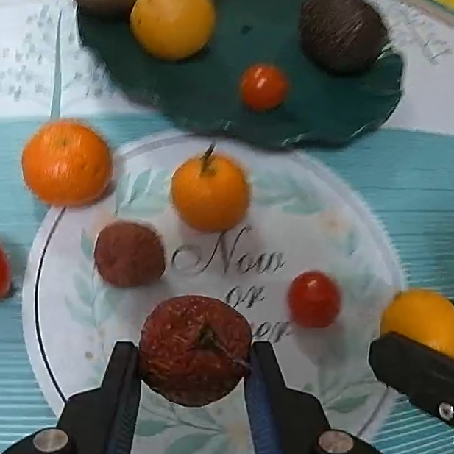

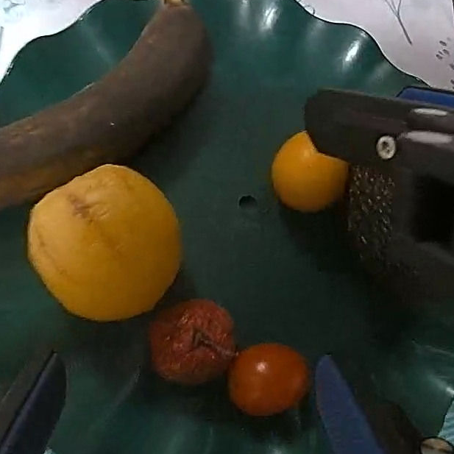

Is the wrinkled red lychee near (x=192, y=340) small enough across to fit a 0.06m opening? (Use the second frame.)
Yes.
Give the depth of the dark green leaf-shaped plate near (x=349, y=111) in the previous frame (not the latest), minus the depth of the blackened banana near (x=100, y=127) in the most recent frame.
0.115m.
